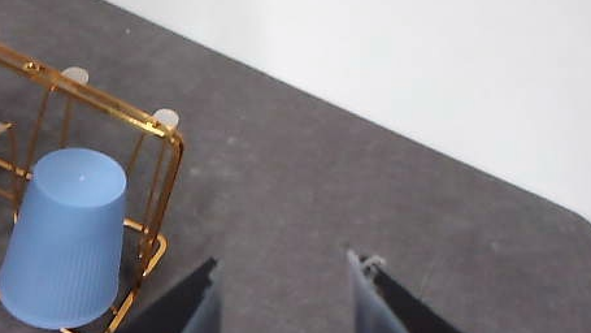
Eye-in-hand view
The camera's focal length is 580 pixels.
**Question:** Determine the length of the racked cup. Tell me briefly.
**Answer:** The estimated length of the racked cup is 4.9 inches.

**Question:** The racked cup less wide than 2 inches?
**Answer:** no

**Question:** Find the depth of the racked cup. Tell me briefly.
**Answer:** The distance between the lens and the racked cup is 14.3 inches.

